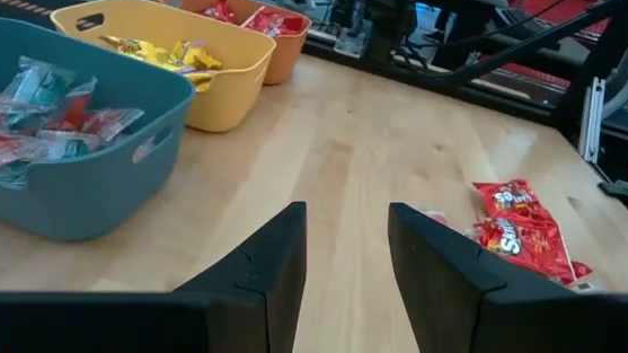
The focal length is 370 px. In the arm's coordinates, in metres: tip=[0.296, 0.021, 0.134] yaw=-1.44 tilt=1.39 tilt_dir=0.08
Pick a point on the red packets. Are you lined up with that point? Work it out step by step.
Red packets: pixel (518, 228)
Where the gripper would land if lowered straight down: below the image
Offset right in the image ≈ 0.195 m
Offset up in the image ≈ 0.160 m
Image right, in the arm's axes = (cos(yaw), sin(yaw)) = (cos(-1.44), sin(-1.44)) = (0.130, -0.991)
Image up, in the arm's axes = (-sin(yaw), cos(yaw)) = (0.991, 0.130)
Move = offset right × image right + offset up × image up = 0.195 × (0.130, -0.991) + 0.160 × (0.991, 0.130) = (0.184, -0.172) m
New position = tip + move = (0.296, 0.021) + (0.184, -0.172) = (0.480, -0.151) m
Distance to move = √(0.184² + (-0.172)²) = 0.252 m
Lined up (within 0.02 m)? 0.252 ≥ 0.02, so no
